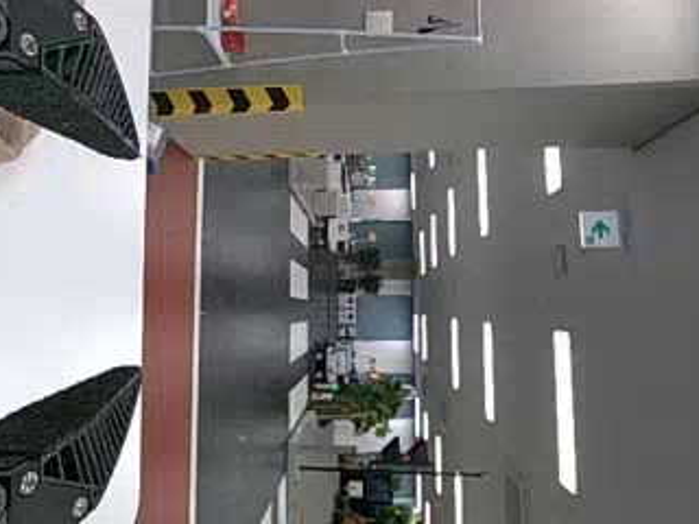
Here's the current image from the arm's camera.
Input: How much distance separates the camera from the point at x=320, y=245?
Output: It's about 378.6 in away.
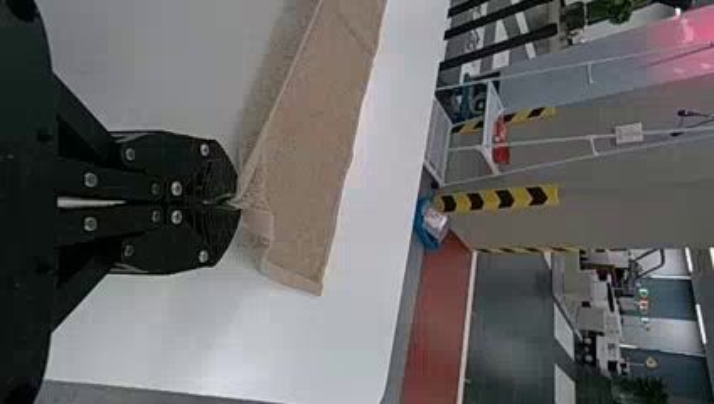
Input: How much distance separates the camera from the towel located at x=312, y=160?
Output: It's about 17.7 in away.
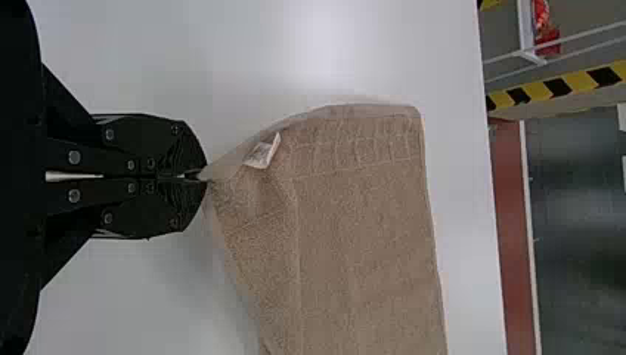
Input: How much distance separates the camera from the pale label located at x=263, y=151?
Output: It's about 10.6 in away.
